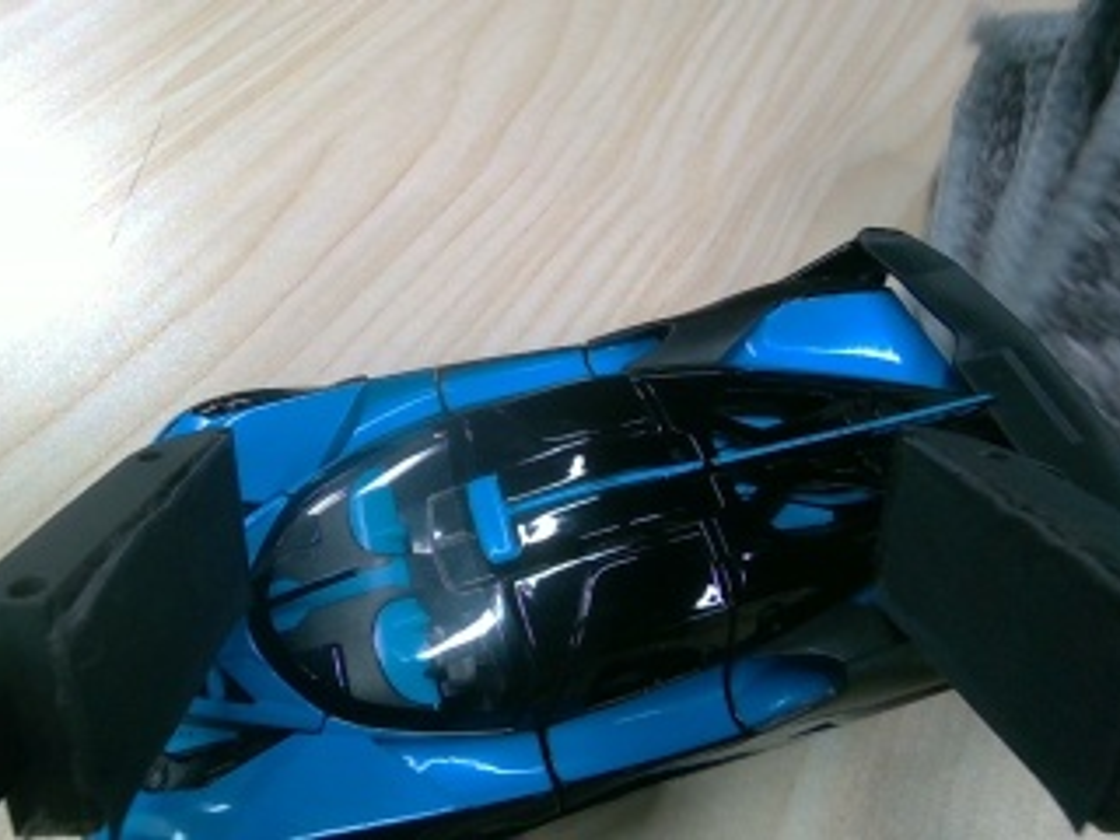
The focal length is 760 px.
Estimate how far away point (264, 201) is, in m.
0.17
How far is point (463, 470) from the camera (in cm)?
10.1
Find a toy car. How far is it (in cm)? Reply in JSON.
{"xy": [561, 530], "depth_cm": 9.4}
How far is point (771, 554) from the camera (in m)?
0.10
